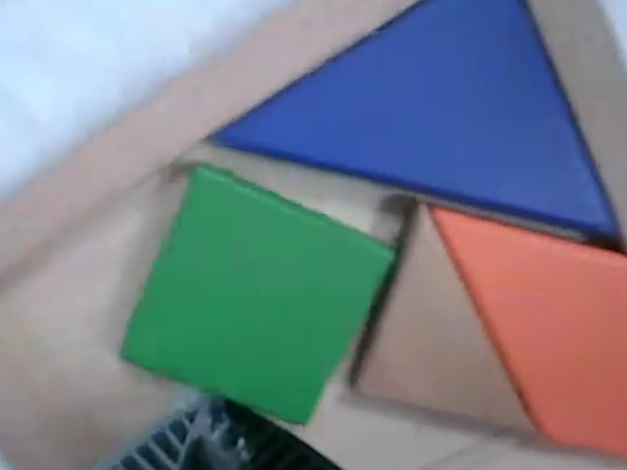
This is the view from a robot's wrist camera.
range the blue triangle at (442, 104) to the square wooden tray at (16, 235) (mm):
72
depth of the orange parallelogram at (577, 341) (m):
0.110
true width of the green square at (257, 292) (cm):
3.6
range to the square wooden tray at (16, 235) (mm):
109
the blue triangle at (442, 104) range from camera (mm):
99
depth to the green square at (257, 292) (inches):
4.3
